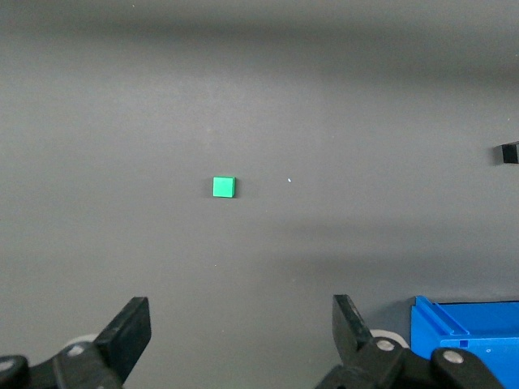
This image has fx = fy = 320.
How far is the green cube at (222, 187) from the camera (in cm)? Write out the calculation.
Real size ≈ 3.9 cm
Edge pixels: (213, 187), (234, 187)
Size in the image = 234 − 213 = 21 px
Depth = focal length × real size ÷ size in the image = 320 × 3.9 ÷ 21 = 59.4 cm
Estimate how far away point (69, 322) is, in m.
0.662
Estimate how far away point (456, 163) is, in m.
0.588
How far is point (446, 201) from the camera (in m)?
0.599
